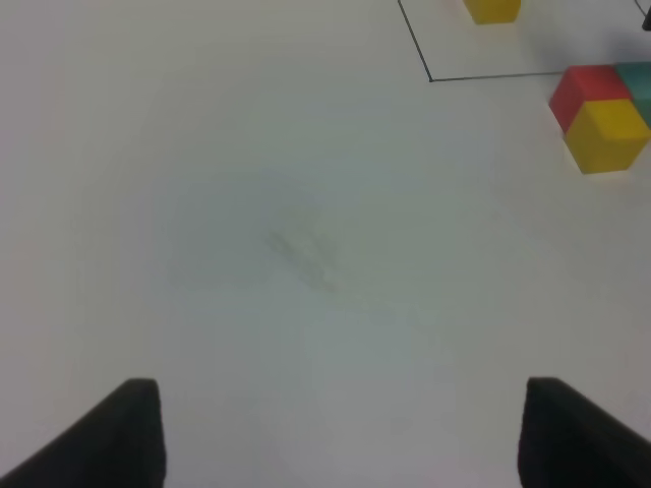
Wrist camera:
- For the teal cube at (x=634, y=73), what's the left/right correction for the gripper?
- right: 8.5in
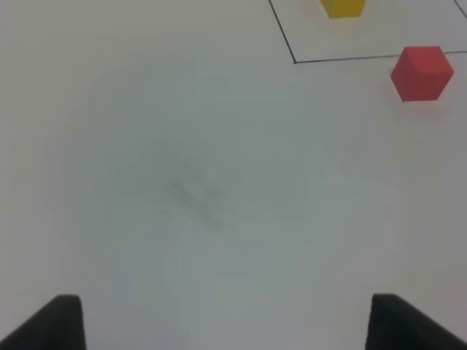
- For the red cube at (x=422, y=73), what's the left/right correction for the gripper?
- right: 7.1in
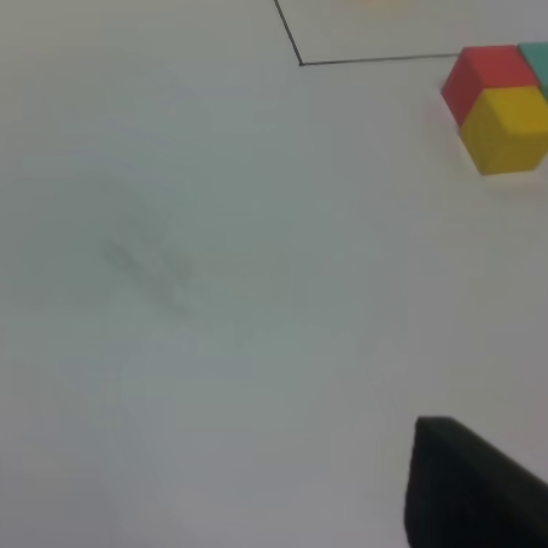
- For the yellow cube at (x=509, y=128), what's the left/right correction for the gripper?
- right: 7.3in
